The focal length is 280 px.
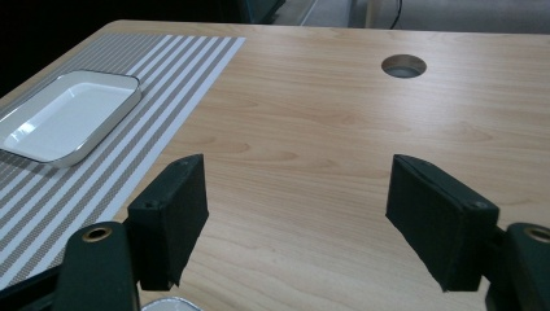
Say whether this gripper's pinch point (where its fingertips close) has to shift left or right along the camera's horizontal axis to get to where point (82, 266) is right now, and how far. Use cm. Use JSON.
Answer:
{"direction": "left", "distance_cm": 4.6}

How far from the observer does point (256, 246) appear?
21.6cm

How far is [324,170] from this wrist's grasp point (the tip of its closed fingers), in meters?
0.145

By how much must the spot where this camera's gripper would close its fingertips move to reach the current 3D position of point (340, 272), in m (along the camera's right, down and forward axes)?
(0.037, 0.075, 0.083)

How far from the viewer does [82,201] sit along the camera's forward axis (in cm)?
26.9

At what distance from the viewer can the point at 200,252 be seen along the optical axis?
0.721ft

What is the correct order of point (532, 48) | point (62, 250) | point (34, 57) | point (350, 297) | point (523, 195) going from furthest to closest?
1. point (34, 57)
2. point (532, 48)
3. point (62, 250)
4. point (523, 195)
5. point (350, 297)

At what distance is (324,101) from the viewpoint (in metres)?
0.312

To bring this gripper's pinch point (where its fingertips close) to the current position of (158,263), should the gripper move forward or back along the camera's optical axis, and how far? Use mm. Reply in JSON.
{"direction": "back", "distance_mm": 43}

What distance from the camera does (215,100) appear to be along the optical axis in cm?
34.1

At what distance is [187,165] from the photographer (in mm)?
88

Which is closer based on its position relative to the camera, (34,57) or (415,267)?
(415,267)

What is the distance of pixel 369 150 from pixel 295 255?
11.8 cm

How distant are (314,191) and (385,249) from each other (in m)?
0.071

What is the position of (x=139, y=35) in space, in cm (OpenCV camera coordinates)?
(-23.7, -21.1, 49.3)

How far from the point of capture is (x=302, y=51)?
1.262 ft

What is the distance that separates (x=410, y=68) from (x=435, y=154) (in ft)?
0.445

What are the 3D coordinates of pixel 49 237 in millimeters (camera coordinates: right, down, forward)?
(-199, 73, 248)

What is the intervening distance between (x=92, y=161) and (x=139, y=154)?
0.053 metres

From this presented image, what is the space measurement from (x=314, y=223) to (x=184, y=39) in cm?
38.1

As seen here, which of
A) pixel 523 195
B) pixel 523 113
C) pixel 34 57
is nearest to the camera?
pixel 523 195

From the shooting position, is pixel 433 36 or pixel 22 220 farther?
pixel 433 36

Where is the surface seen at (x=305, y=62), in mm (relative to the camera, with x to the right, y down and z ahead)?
(40, -120, 365)

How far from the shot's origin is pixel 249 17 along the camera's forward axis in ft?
5.198

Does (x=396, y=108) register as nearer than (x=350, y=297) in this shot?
No

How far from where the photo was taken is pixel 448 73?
31.3 centimetres

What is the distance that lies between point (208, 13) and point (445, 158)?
1249mm
